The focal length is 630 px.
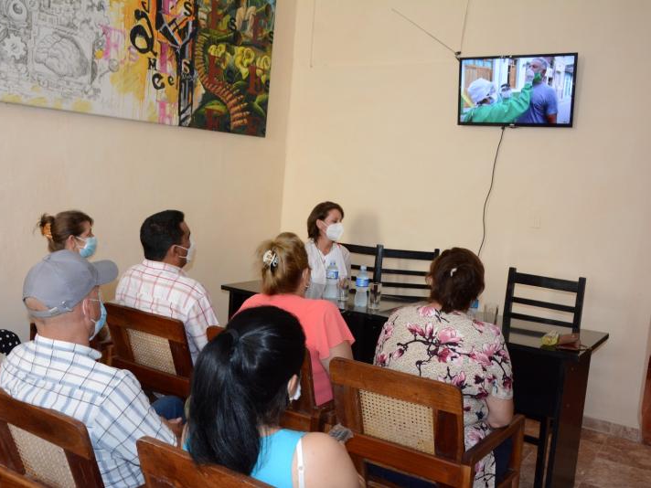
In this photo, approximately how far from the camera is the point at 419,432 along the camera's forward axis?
196cm

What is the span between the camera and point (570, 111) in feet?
13.3

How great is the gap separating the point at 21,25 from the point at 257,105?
201 centimetres

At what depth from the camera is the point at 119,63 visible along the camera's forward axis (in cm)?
382

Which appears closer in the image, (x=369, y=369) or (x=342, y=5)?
(x=369, y=369)

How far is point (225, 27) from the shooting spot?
4.59 metres

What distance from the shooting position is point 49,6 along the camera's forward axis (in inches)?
133

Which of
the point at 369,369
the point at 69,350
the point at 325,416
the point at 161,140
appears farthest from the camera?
the point at 161,140

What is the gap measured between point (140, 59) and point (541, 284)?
2.80m

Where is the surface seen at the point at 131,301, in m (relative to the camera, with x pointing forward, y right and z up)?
(2.68, -0.83, -0.24)

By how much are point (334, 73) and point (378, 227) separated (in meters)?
1.31

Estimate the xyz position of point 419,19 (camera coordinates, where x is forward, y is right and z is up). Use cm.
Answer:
(473, 70, 167)

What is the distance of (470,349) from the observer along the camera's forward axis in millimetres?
2097

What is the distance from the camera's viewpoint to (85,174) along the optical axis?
3.77 metres

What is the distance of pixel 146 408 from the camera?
5.16 feet

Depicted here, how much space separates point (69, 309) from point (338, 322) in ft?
3.35

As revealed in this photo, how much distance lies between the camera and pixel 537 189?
429 cm

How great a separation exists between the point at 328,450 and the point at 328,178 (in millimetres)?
4119

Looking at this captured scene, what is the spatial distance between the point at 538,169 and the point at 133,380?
11.2ft

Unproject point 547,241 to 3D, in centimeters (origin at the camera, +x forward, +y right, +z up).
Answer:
(426, 148, 2)

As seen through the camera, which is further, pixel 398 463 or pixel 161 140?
pixel 161 140

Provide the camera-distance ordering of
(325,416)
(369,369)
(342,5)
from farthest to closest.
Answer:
(342,5) → (325,416) → (369,369)

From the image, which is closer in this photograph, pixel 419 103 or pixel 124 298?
pixel 124 298
